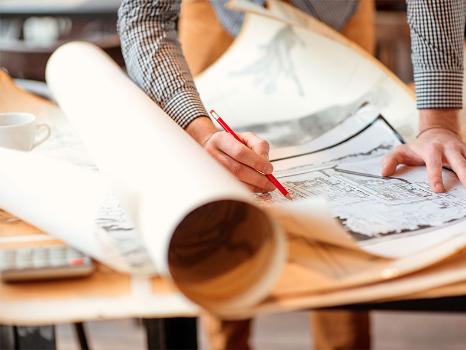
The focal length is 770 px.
longest side of the red pencil @ (237, 138) = 0.182 metres.
the red pencil @ (237, 138) distance to camera = 1.194 metres.
object width the large paper roll @ (168, 183) = 0.127 metres.
the shirt cuff @ (439, 89) observed depth = 1.374 metres.
the shirt cuff @ (439, 89) grasp width = 0.083 metres.
the large paper roll @ (168, 183) camera distance = 0.920 metres.
